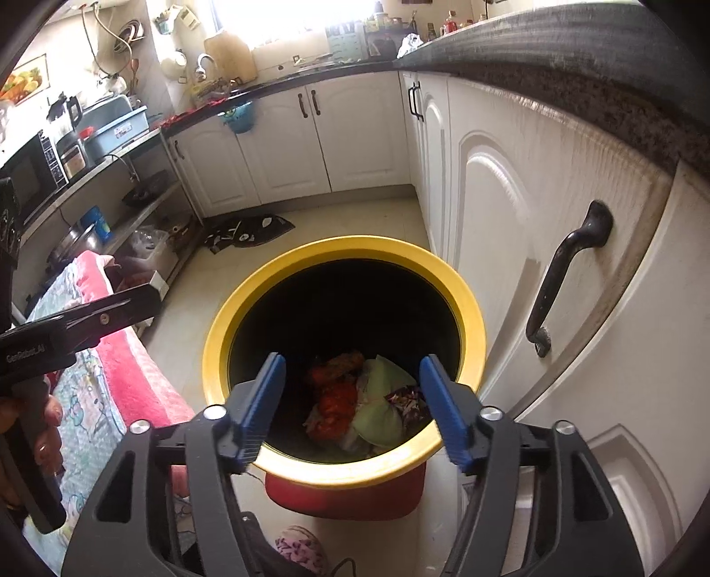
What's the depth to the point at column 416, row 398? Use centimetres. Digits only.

36.5

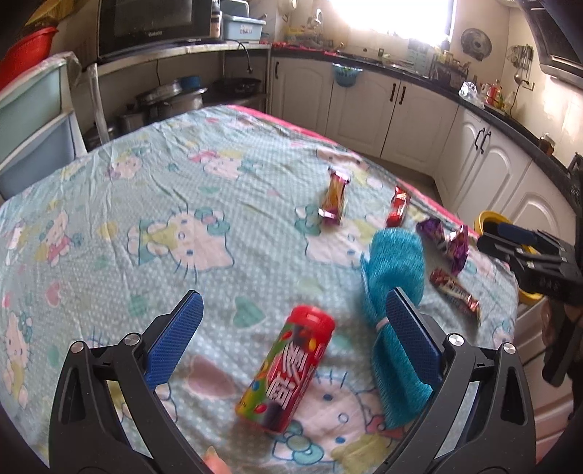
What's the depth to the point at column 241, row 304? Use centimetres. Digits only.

17.5

